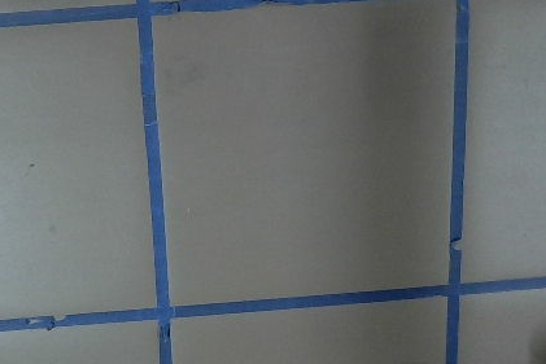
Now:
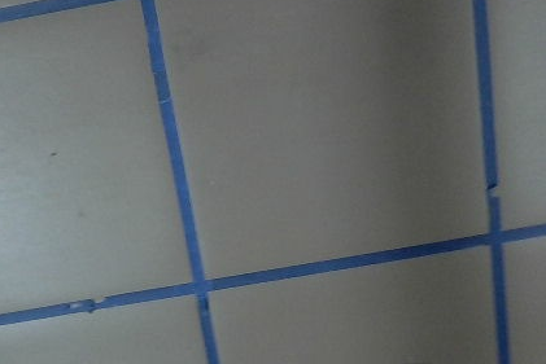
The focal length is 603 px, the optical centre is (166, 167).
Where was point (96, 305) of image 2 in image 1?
[56, 322]
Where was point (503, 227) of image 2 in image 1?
[462, 280]
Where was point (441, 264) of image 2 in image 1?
[401, 311]
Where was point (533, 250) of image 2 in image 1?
[488, 305]
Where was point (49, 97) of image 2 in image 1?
[34, 108]
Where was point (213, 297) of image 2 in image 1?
[175, 324]
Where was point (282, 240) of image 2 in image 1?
[250, 273]
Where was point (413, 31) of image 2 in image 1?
[396, 83]
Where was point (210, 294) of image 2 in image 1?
[173, 321]
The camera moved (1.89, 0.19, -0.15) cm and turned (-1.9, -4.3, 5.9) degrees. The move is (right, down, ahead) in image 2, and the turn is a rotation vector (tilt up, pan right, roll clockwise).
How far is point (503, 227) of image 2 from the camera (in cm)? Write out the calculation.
In image 1: (462, 280)
Lens distortion: small
With the camera's turn undone = (462, 280) rotated by (1.9, 4.3, -5.9) degrees = (528, 229)
Parallax in x = 528 - 503 = 25 px
Pixels from centre = 528 - 166 = 362 px
Depth = (focal length · move right - pixels from centre · move ahead) / parallax = (603 · 1.89 - 362 · (-0.15)) / 25 = (1139.67 - (-54.3)) / 25 = 1193.97 / 25 = 47.8 cm
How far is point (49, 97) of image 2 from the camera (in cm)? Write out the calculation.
In image 1: (34, 108)
Lens distortion: small
With the camera's turn undone = (34, 108) rotated by (1.9, 4.3, -5.9) degrees = (74, 100)
Parallax in x = 74 - 49 = 25 px
Pixels from centre = 74 - 166 = -92 px
Depth = (focal length · move right - pixels from centre · move ahead) / parallax = (603 · 1.89 - (-92) · (-0.15)) / 25 = (1139.67 - 13.8) / 25 = 1125.87 / 25 = 45.0 cm
